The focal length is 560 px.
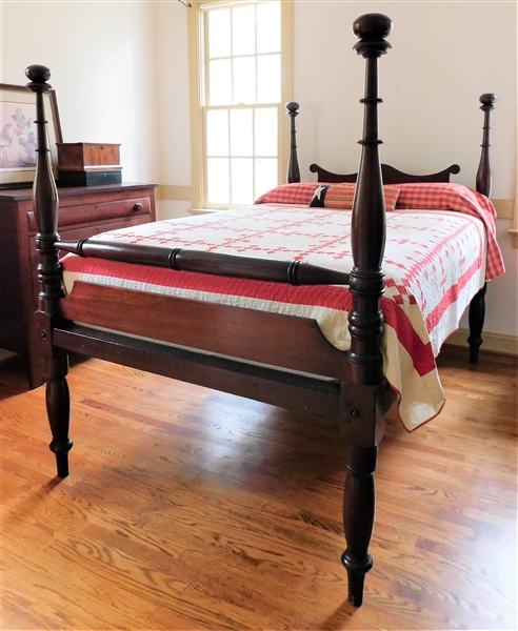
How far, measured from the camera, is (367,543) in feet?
4.90

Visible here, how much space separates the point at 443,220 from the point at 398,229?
1.36ft

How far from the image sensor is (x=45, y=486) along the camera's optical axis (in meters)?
2.06

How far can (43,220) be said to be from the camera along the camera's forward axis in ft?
6.32

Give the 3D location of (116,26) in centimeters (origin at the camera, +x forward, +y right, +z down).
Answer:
(388, -98, -199)

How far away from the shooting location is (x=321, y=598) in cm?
153

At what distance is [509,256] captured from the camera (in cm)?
334

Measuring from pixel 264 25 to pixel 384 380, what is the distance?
130 inches

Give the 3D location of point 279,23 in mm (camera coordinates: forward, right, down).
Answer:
(3816, 139, -1977)

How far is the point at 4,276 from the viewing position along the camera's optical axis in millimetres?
2854

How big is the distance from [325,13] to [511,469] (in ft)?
9.66

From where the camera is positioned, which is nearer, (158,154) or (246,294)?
(246,294)

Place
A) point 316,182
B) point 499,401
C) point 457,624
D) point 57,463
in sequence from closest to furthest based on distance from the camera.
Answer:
point 457,624 → point 57,463 → point 499,401 → point 316,182

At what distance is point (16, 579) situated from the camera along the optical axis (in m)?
1.62

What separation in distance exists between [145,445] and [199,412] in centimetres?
36

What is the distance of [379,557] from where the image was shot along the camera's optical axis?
169cm

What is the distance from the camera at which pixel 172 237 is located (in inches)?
80.4

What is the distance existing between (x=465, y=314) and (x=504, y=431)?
119 cm

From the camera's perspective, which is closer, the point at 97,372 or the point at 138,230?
the point at 138,230

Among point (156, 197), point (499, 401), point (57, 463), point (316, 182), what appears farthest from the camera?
point (156, 197)

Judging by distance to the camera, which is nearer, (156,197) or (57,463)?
(57,463)

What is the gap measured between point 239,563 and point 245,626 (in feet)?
0.77

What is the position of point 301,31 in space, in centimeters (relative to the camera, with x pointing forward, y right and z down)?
(369, 28, -186)
